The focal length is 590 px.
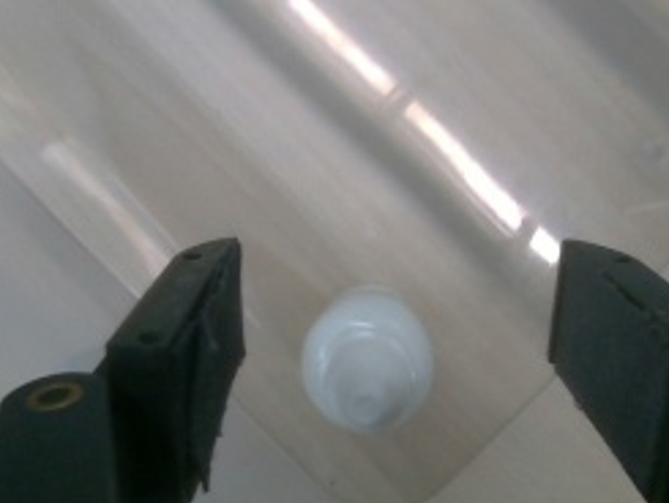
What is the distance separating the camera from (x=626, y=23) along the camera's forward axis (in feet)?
0.619

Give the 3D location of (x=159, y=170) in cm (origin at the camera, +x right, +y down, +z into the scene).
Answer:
(-5.8, -2.7, 19.6)

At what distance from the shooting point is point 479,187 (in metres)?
0.192

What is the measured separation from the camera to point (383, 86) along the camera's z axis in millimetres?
192

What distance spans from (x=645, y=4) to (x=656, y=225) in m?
0.072

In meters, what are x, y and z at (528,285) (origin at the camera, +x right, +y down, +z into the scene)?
(0.063, 0.011, 0.193)

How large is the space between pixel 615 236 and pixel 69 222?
18.0 centimetres

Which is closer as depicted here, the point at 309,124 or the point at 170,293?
the point at 170,293

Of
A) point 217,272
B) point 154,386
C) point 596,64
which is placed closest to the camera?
point 154,386

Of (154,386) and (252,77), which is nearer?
(154,386)

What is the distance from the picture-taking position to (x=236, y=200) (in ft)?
0.642

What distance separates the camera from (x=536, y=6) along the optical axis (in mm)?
189

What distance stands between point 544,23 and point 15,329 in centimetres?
20.2

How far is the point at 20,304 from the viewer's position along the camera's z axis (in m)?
0.199

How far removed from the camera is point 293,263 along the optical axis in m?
0.195

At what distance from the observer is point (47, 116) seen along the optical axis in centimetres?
19.7

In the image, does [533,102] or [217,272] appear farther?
[533,102]

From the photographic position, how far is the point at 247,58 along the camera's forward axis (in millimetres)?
194

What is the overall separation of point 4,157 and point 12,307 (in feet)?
0.165

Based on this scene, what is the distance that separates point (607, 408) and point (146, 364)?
0.066 meters

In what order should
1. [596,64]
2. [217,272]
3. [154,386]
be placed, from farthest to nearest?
1. [596,64]
2. [217,272]
3. [154,386]

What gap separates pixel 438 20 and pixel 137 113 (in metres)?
0.103

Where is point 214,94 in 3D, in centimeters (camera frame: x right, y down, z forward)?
(-3.9, -5.2, 19.4)
